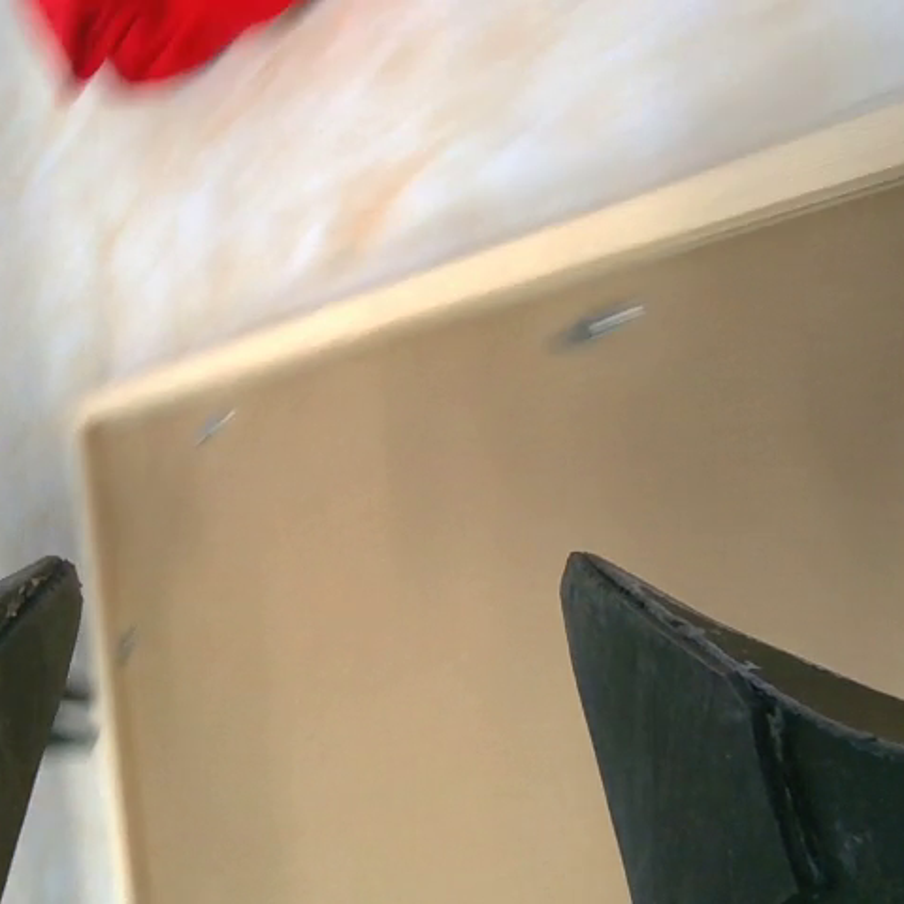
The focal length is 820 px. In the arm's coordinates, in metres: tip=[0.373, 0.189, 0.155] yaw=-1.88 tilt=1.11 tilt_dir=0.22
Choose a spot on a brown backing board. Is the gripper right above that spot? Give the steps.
Brown backing board: pixel (788, 443)
Spot straight below the gripper: (645, 532)
Offset right in the image ≈ 0.040 m
Offset up in the image ≈ 0.026 m
Image right, in the arm's axes = (cos(yaw), sin(yaw)) = (cos(-1.88), sin(-1.88)) = (-0.304, -0.953)
Image up, in the arm's axes = (-sin(yaw), cos(yaw)) = (0.953, -0.304)
Move = offset right × image right + offset up × image up = 0.040 × (-0.304, -0.953) + 0.026 × (0.953, -0.304) = (0.013, -0.046) m
Target = tip + move = (0.373, 0.189) + (0.013, -0.046) = (0.386, 0.143) m
Length of the move = √(0.013² + (-0.046)²) = 0.048 m
Lined up (within 0.02 m)? 0.048 ≥ 0.02, so no
